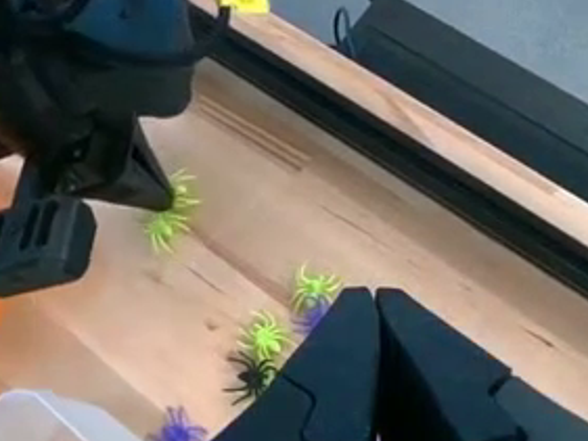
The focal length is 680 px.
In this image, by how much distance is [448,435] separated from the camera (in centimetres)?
6.5

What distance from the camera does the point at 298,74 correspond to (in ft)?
1.296

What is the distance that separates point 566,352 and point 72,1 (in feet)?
0.952

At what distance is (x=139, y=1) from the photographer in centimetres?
29.8

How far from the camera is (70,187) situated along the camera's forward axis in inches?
12.57

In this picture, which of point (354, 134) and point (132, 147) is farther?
point (354, 134)

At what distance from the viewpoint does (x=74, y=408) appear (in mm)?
350

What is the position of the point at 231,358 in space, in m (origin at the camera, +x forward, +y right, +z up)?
(0.382, -0.034, -0.077)

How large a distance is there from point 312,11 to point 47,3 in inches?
45.20

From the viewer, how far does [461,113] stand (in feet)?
2.455

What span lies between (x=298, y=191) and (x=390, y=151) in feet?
0.190

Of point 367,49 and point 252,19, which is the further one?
point 367,49

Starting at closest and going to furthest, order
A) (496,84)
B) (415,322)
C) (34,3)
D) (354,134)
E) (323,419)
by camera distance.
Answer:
(323,419) → (415,322) → (34,3) → (354,134) → (496,84)

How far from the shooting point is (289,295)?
0.382m

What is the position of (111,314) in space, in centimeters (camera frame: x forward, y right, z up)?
(40.2, -10.6, -5.5)

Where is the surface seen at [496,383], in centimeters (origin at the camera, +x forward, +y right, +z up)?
(7.2, 2.2, -1.7)

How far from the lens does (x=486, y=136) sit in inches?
28.91

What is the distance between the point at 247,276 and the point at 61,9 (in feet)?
0.576

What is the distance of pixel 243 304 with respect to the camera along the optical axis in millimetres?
387

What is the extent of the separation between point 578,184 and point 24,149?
56.2cm

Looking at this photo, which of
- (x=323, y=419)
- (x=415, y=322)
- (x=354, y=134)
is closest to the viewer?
(x=323, y=419)

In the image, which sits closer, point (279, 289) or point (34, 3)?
point (34, 3)

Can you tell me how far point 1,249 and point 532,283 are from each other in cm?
26.0
